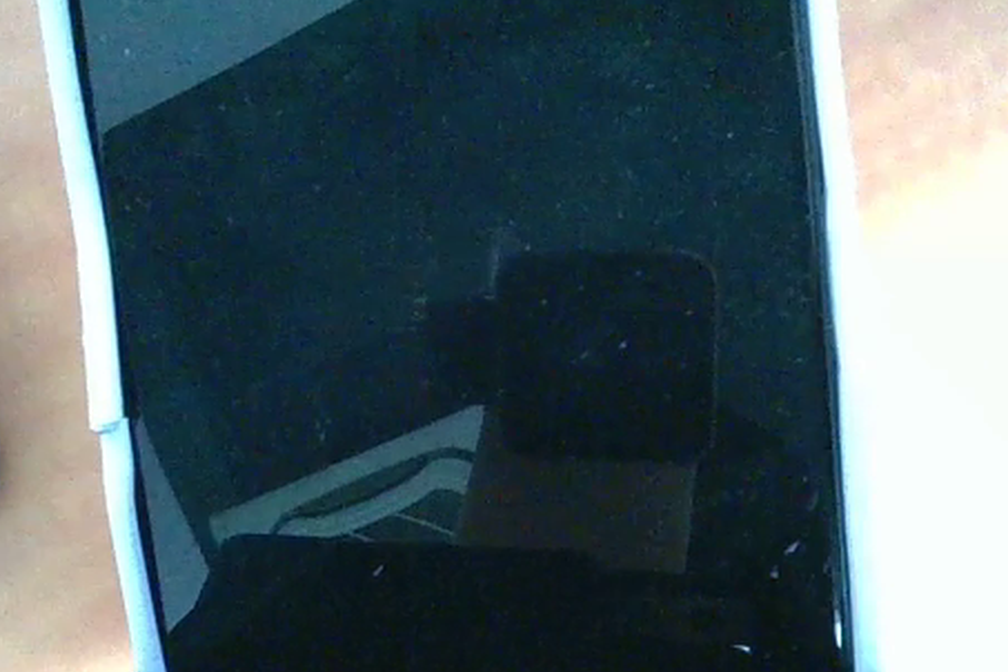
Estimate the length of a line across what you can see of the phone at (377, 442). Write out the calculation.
Physical span: about 7.1 cm
Edges: (104, 459), (839, 415)
Span in pixels = sqrt((839 - 104)^2 + (459 - 415)^2) = 736 px
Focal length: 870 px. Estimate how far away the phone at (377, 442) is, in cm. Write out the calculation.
Distance = focal length * physical span / span in pixels = 870 * 7.1 / 736 = 8.4 cm
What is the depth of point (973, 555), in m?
0.15
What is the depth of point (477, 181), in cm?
8.1
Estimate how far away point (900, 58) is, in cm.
14.7
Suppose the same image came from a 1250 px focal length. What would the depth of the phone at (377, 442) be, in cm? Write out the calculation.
Distance = focal length * physical span / span in pixels = 1250 * 7.1 / 736 = 12.1 cm
